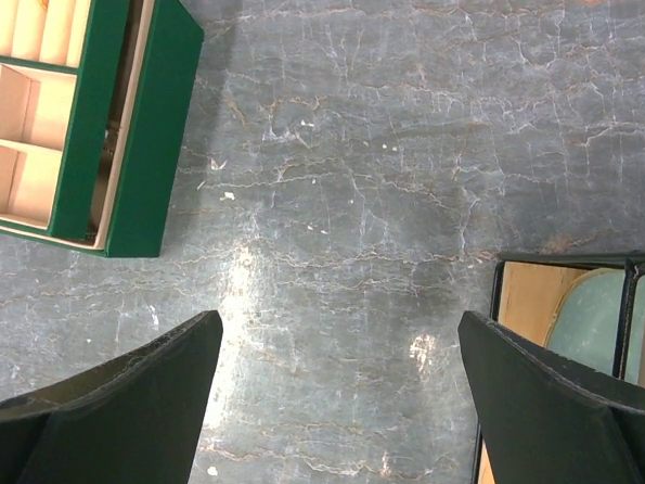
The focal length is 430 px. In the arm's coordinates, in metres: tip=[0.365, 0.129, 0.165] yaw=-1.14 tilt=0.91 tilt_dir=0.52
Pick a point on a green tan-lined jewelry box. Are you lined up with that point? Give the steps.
Green tan-lined jewelry box: pixel (98, 73)
Going straight down, the gripper lands at: (366, 298)
Offset right in the image ≈ -0.139 m
Offset up in the image ≈ 0.128 m
Image right, in the arm's axes = (cos(yaw), sin(yaw)) = (cos(-1.14), sin(-1.14)) = (0.418, -0.909)
Image up, in the arm's axes = (-sin(yaw), cos(yaw)) = (0.909, 0.418)
Move = offset right · image right + offset up · image up = -0.139 · (0.418, -0.909) + 0.128 · (0.909, 0.418) = (0.058, 0.180) m
New position = tip + move = (0.365, 0.129) + (0.058, 0.180) = (0.423, 0.309) m
Length of the move = √(0.058² + 0.180²) = 0.189 m
Lined up (within 0.02 m)? 0.189 ≥ 0.02, so no
